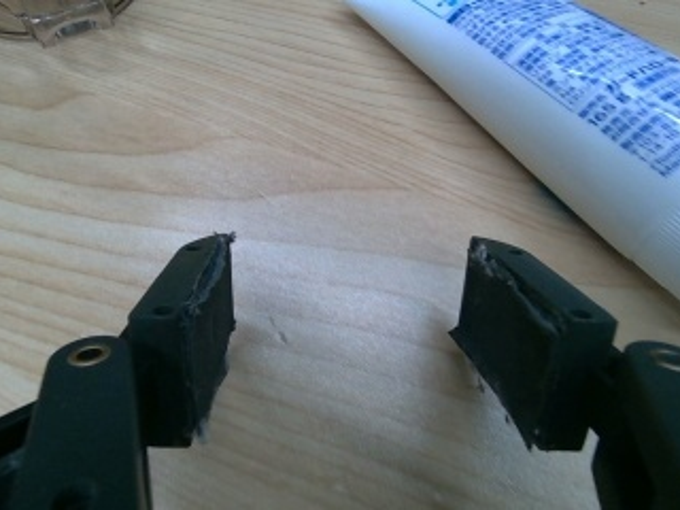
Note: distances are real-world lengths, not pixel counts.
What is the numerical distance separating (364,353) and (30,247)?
0.307ft

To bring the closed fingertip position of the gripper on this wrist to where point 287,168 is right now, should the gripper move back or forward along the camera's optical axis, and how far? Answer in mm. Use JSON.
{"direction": "forward", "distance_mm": 23}

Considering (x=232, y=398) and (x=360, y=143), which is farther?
(x=360, y=143)

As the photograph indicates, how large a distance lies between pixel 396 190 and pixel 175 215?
0.206 feet

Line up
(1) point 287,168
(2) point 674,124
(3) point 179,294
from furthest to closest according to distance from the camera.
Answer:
(1) point 287,168
(2) point 674,124
(3) point 179,294

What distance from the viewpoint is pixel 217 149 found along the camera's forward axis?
13.8 centimetres

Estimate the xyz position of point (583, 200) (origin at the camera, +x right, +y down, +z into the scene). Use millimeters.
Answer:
(59, -13, 115)

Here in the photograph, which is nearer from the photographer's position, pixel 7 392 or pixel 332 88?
pixel 7 392

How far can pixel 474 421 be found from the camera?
10.4 centimetres

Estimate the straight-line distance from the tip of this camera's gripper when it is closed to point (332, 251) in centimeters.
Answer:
1.3

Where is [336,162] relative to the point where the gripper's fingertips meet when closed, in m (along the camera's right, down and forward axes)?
(-0.002, -0.034, 0.025)

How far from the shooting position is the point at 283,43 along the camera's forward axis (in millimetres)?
163

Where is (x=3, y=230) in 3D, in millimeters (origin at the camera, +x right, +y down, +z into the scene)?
(-94, -7, 122)

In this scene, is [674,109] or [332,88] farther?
[332,88]

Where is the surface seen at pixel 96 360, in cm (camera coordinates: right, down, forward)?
(-3.4, 1.5, 6.1)

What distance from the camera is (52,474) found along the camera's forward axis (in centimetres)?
4.4

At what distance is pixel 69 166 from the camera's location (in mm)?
133

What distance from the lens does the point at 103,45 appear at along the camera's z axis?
0.160 metres

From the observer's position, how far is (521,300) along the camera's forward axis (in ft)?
0.252

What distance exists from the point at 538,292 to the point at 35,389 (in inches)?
4.26

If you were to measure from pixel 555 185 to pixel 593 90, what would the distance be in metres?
0.024

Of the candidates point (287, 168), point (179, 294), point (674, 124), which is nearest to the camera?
point (179, 294)

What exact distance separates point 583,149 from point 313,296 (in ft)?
0.236

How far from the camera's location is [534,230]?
12.9 centimetres

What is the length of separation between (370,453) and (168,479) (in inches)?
1.70

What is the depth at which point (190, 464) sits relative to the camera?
0.316 ft

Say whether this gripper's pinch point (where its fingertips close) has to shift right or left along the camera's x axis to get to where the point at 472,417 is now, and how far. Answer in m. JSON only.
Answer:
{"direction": "right", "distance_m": 0.028}
